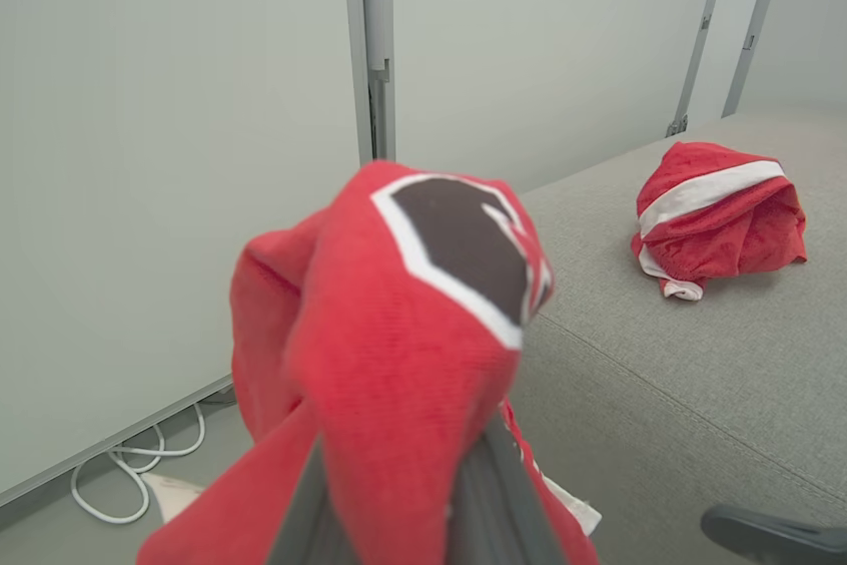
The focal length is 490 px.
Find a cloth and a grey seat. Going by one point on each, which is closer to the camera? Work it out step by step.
Cloth: at (721, 214), depth ≈ 42.4 cm
Grey seat: at (806, 397), depth ≈ 36.6 cm
Compare the depths: 36.6 < 42.4
Answer: grey seat
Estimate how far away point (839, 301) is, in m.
0.444
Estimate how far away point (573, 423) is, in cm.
45.6
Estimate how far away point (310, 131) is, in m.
0.703
